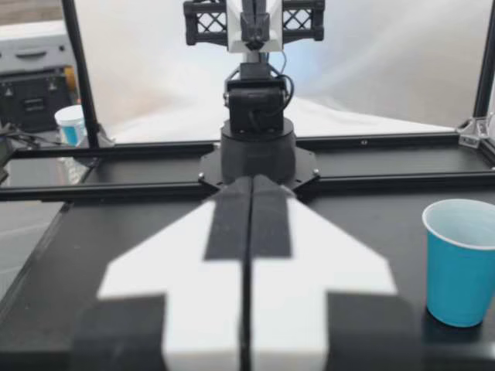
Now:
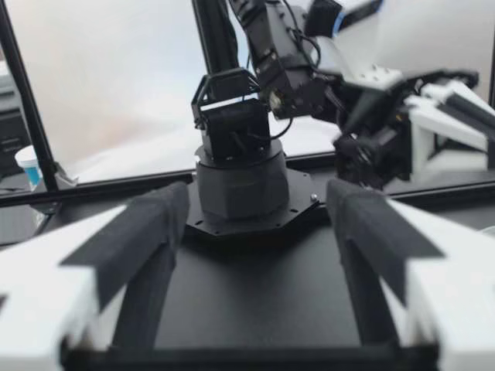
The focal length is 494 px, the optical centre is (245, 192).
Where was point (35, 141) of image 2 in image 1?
[84, 104]
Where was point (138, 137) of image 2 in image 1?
[171, 109]
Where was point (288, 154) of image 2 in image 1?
[298, 135]
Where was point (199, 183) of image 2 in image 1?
[222, 152]
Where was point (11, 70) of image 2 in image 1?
[71, 42]
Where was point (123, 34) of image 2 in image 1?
[167, 19]
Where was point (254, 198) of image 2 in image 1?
[266, 167]
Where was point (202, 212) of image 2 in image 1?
[222, 176]
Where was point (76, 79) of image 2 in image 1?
[123, 54]
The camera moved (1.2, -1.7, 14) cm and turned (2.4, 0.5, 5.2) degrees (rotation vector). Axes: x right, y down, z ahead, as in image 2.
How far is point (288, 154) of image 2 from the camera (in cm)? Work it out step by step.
Match in image 1: (298, 135)
Lens distortion: small
With the camera's turn undone = (298, 135) rotated by (-2.4, -0.5, -5.2) degrees = (289, 152)
Shift in y = 152 − 154 = -2 px, too small to triangulate
Estimated depth ≈ 87.7 cm
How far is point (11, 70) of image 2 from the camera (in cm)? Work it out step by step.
Match in image 1: (71, 42)
Lens distortion: small
With the camera's turn undone = (71, 42) rotated by (-2.4, -0.5, -5.2) degrees = (56, 80)
Shift in x = 56 − 11 = 45 px
Pixels from centre = 56 − 245 = -189 px
Depth = (focal length × move right − pixels from centre × move ahead) ÷ shift = (494 × 1.2 − (-189) × 14) ÷ 45 = (592.8 − (-2646)) ÷ 45 = 3238.8 ÷ 45 = 72.0 cm
